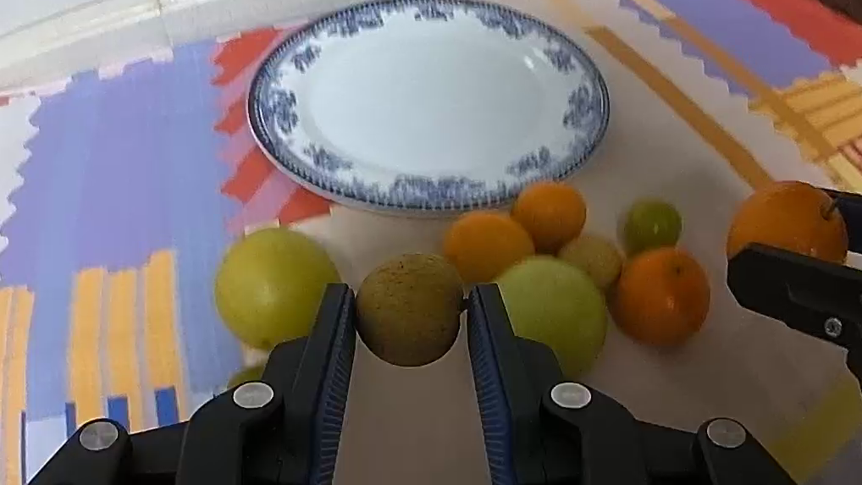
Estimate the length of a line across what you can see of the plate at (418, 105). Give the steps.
True size ≈ 21.5 cm
Edges: (247, 103), (608, 103)
Size in pixels = 608 - 247 = 361 px
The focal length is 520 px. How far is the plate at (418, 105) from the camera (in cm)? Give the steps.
Depth = focal length · true size / size in pixels = 520 · 21.5 / 361 = 31.0 cm
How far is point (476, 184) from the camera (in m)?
0.252
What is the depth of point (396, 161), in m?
0.276
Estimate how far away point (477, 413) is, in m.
0.178
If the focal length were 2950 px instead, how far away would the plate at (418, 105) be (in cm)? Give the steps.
Depth = focal length · true size / size in pixels = 2950 · 21.5 / 361 = 175.7 cm
